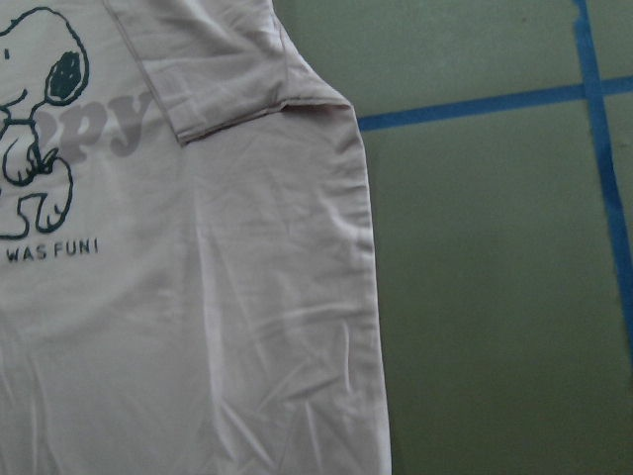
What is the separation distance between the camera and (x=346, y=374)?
0.28m

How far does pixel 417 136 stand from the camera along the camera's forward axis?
0.29 metres

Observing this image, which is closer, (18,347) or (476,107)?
(476,107)

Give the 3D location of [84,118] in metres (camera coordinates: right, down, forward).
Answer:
(-0.166, -0.084, 0.325)

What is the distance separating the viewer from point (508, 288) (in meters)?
0.28

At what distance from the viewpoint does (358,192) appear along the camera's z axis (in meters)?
0.29

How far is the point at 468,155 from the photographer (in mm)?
288

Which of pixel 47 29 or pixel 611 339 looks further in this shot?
pixel 47 29

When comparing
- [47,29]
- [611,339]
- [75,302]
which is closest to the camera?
[611,339]

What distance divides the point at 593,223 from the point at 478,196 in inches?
2.72

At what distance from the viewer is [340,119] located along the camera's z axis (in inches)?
11.59

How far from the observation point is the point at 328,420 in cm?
28.4

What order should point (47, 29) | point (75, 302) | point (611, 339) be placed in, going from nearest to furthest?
point (611, 339) < point (75, 302) < point (47, 29)

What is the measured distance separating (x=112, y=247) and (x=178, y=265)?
0.05m

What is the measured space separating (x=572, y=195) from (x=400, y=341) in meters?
0.14

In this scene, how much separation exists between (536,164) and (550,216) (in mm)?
33

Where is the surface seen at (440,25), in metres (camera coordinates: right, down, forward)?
(0.080, -0.137, 0.298)

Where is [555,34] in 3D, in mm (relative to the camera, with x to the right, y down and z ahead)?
(150, -127, 287)

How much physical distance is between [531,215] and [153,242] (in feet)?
0.80

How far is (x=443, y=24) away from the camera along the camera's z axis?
298 mm

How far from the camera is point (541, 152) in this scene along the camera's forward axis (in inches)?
11.12

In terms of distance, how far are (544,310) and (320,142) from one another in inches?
6.79

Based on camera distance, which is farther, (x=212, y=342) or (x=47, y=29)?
(x=47, y=29)
